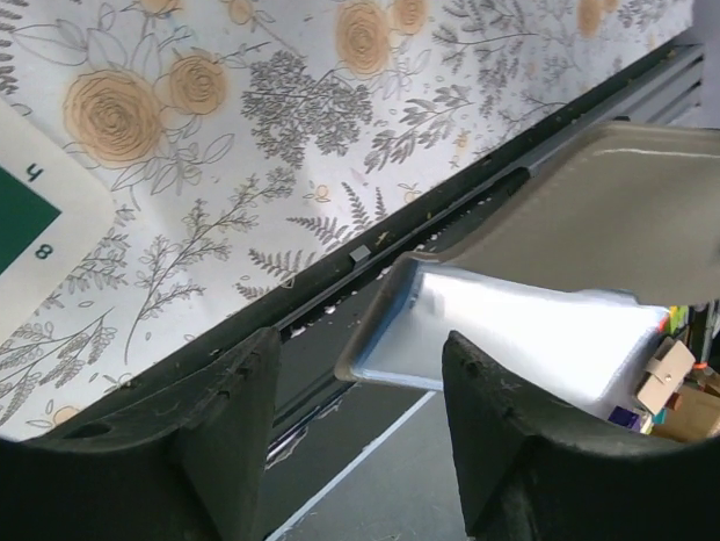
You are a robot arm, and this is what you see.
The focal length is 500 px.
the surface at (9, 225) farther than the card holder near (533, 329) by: 46 millimeters.
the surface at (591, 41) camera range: 446 millimeters.
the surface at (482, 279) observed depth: 142 millimeters.
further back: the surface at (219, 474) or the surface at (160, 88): The surface at (160, 88).
